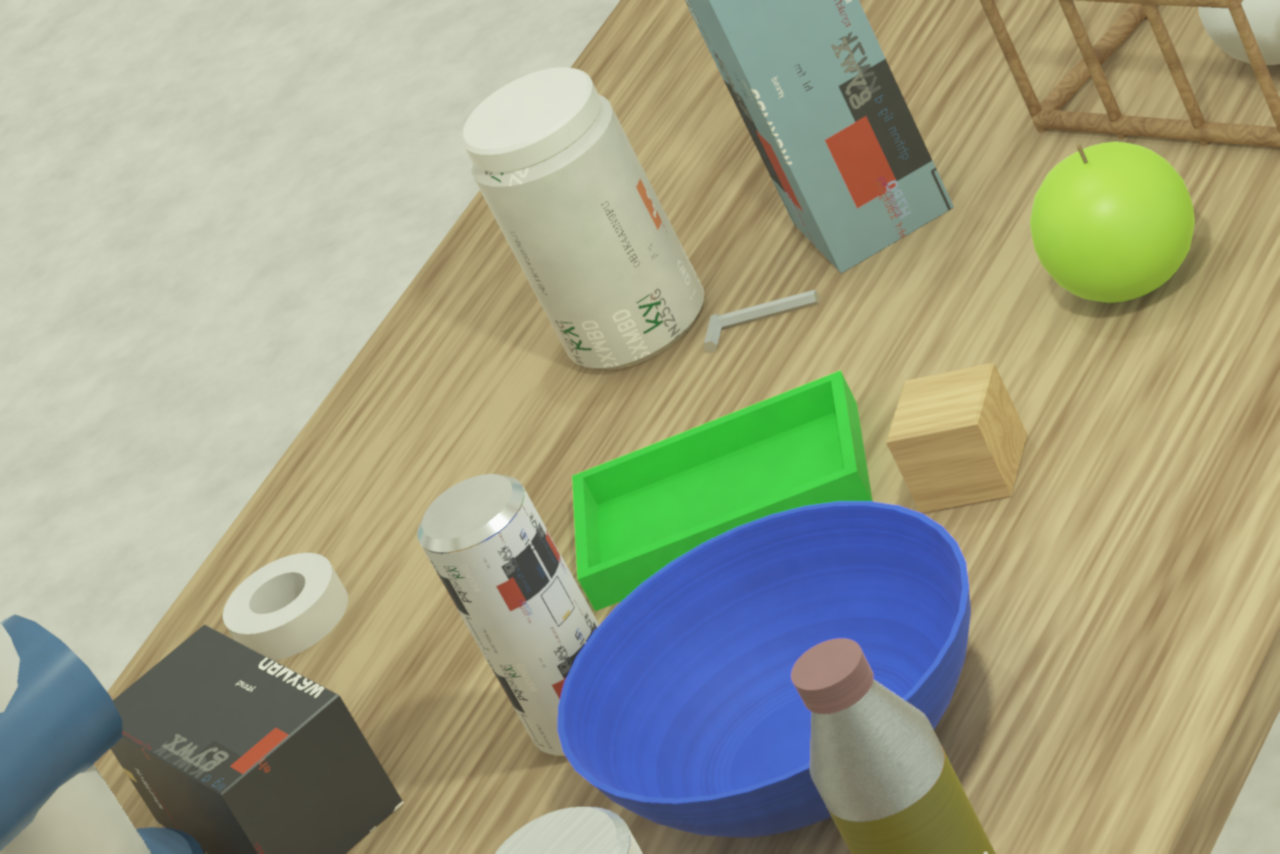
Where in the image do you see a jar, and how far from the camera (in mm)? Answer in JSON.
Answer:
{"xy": [582, 219], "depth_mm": 2160}

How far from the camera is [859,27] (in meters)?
2.144

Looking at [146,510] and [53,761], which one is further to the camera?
[146,510]

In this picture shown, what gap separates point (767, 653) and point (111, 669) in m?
2.022

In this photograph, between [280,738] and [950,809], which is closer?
[950,809]

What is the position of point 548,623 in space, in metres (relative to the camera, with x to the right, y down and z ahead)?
(-0.041, 0.089, 1.914)

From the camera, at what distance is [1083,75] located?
2.242 metres

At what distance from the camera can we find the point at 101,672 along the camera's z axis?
12.714ft

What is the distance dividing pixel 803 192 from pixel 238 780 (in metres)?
0.460

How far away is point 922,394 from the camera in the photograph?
1.989 m

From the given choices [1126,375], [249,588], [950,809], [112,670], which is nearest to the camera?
[950,809]

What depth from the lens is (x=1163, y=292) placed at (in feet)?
6.757

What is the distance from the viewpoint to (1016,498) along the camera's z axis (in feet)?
6.473

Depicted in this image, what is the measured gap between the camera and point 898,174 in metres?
2.186

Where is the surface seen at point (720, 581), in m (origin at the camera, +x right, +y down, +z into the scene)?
(0.037, 0.071, 1.932)

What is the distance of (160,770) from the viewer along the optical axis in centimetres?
198.2

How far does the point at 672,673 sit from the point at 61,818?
0.930ft

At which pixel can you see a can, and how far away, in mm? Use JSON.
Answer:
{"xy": [510, 593], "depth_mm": 1901}

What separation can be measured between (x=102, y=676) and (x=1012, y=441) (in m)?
2.007
